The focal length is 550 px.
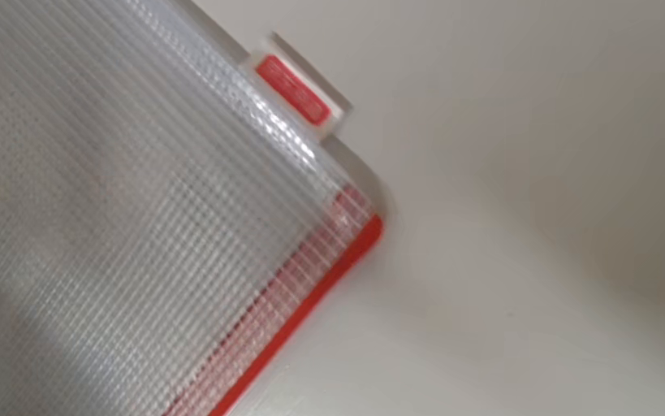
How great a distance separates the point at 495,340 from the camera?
14.7 cm

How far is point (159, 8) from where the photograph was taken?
16.2 cm

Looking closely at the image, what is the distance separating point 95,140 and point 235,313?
63 mm

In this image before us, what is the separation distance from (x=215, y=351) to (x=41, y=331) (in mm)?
58

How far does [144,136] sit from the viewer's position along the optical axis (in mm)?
163

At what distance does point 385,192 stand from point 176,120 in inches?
2.48

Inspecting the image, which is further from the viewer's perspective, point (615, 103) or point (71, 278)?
point (71, 278)

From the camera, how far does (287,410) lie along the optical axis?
15.6cm

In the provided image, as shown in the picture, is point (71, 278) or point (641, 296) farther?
point (71, 278)

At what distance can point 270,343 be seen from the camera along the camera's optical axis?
157mm

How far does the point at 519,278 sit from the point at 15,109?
15.5 centimetres

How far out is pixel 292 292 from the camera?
0.511ft

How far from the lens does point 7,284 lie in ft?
0.557

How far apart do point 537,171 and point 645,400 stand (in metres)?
0.064

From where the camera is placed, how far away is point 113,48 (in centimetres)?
16.4

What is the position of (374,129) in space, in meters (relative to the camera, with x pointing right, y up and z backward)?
(0.011, 0.019, -0.153)

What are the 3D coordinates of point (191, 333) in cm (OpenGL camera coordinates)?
(-4.3, -3.6, -16.0)

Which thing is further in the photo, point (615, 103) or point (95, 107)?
point (95, 107)

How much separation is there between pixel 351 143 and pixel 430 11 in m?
0.037

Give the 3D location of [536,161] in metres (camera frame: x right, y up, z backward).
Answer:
(0.053, 0.010, -0.146)

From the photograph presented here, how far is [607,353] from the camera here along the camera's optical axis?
0.468ft
